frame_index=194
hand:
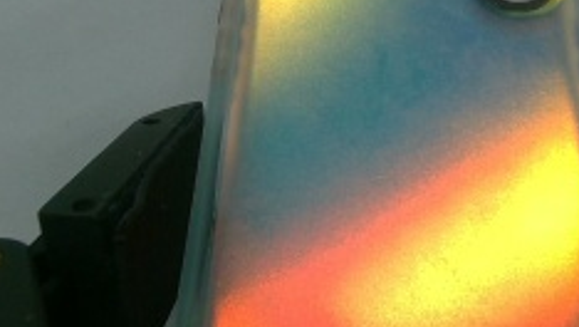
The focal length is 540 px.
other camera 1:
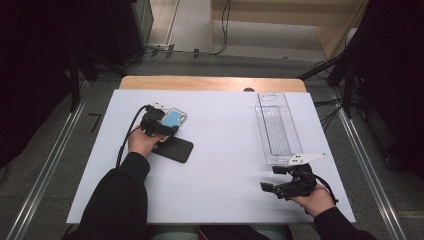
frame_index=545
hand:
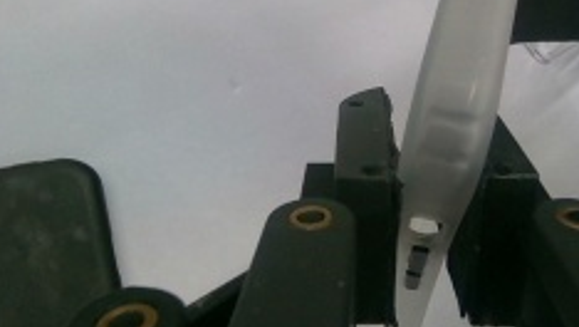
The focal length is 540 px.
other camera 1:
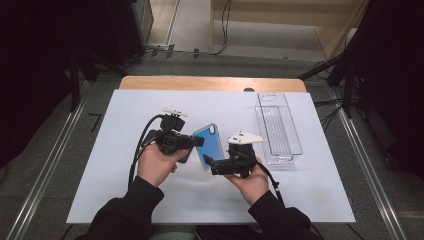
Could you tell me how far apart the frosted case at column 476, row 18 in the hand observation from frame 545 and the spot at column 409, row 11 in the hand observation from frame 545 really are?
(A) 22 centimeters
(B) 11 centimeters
(A) 22 centimeters
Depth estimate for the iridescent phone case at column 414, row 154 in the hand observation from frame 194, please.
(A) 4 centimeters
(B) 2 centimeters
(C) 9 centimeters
(C) 9 centimeters
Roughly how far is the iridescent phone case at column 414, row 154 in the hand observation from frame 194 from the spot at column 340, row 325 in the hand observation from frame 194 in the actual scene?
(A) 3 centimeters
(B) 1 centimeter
(A) 3 centimeters
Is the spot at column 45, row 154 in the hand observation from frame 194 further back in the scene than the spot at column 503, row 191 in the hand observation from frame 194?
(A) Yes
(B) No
(A) Yes
